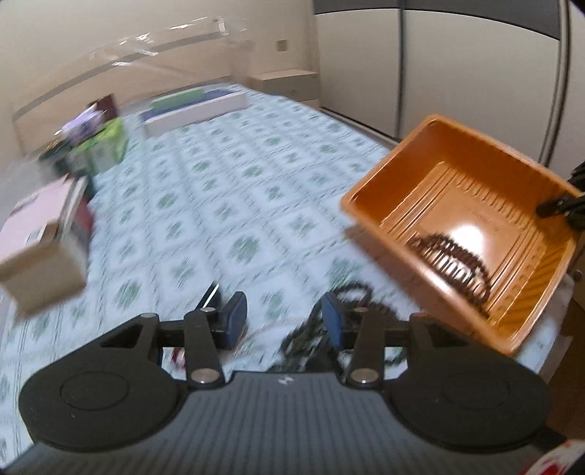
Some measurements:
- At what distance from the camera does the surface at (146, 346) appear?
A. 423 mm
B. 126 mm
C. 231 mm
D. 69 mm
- D
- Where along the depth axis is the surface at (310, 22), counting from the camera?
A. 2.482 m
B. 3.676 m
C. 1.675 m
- C
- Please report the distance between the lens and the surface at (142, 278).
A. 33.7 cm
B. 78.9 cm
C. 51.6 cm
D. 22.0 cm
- A
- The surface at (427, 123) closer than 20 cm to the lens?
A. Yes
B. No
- B
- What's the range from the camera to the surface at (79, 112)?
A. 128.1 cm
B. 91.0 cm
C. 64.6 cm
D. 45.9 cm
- A
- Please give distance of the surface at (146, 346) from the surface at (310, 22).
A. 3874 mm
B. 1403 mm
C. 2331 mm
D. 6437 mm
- C
